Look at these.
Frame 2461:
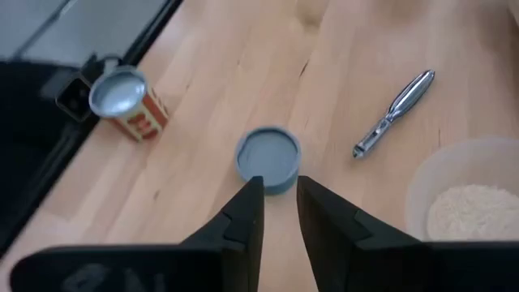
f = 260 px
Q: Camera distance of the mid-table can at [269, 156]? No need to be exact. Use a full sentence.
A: The mid-table can at [269, 156] lies at roughly 261 mm from the camera.
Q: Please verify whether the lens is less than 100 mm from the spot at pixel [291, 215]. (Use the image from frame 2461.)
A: No
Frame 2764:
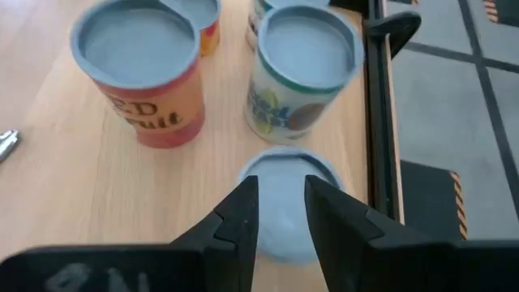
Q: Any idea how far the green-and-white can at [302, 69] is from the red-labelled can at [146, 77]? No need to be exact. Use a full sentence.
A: Taking depth into account, the green-and-white can at [302, 69] and the red-labelled can at [146, 77] are 85 mm apart.
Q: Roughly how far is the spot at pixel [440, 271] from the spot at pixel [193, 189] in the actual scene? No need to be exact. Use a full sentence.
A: The distance from the spot at pixel [440, 271] to the spot at pixel [193, 189] is 173 mm.
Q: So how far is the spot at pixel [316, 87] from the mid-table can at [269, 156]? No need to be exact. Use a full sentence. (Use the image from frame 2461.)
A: The direct distance between the spot at pixel [316, 87] and the mid-table can at [269, 156] works out to 123 mm.
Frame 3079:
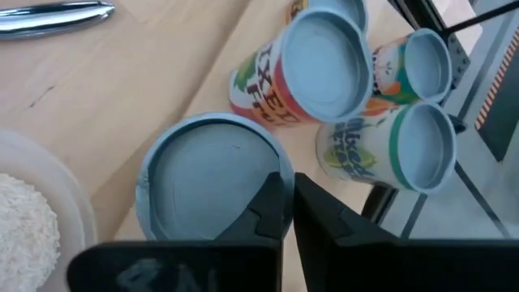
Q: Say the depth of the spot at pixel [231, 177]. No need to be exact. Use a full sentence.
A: The camera sees the spot at pixel [231, 177] at a depth of 110 mm.
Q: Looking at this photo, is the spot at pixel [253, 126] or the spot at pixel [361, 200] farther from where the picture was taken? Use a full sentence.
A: Measured from the camera, the farther of the spot at pixel [253, 126] and the spot at pixel [361, 200] is the spot at pixel [361, 200].
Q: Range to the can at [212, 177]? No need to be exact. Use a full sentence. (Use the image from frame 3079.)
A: From the lens, the can at [212, 177] is about 110 mm away.
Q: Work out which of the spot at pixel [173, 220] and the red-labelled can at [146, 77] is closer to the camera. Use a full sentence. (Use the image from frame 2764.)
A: Of the two, the spot at pixel [173, 220] and the red-labelled can at [146, 77], the one nearest the camera is the red-labelled can at [146, 77].
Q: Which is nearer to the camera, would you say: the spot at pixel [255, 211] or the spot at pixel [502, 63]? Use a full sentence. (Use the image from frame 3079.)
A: In the depth comparison of the spot at pixel [255, 211] and the spot at pixel [502, 63], the closer one is the spot at pixel [255, 211].
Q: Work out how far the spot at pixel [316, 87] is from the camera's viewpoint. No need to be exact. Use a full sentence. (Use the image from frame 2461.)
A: Looking through the camera, the spot at pixel [316, 87] is about 326 mm away.
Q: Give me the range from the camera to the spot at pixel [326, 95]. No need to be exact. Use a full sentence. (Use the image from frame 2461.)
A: Seen from the camera, the spot at pixel [326, 95] lies at a depth of 319 mm.
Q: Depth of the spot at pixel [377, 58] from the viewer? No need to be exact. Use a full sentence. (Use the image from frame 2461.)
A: Measured from the camera, the spot at pixel [377, 58] is 338 mm away.
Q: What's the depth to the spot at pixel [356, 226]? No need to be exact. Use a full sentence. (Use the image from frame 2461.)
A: The spot at pixel [356, 226] lies at roughly 65 mm from the camera.
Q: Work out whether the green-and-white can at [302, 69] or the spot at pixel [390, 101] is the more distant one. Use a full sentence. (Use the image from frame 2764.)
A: Looking at the green-and-white can at [302, 69] and the spot at pixel [390, 101], the one further back is the spot at pixel [390, 101].
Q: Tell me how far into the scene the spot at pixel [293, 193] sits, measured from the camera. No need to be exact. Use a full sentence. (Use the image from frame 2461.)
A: From the lens, the spot at pixel [293, 193] is about 268 mm away.
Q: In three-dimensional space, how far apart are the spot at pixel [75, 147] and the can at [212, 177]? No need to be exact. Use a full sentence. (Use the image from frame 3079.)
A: Going straight from the spot at pixel [75, 147] to the can at [212, 177] covers 150 mm.
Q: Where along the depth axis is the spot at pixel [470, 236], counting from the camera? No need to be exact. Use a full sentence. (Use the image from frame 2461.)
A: Relative to the camera, the spot at pixel [470, 236] sits at a depth of 223 mm.
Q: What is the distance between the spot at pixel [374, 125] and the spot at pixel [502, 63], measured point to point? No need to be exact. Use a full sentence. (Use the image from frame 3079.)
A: The segment joining the spot at pixel [374, 125] and the spot at pixel [502, 63] has a length of 2575 mm.
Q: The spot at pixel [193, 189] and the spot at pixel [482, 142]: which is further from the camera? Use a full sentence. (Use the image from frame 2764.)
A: When the spot at pixel [193, 189] and the spot at pixel [482, 142] are compared by camera distance, the farther is the spot at pixel [482, 142].
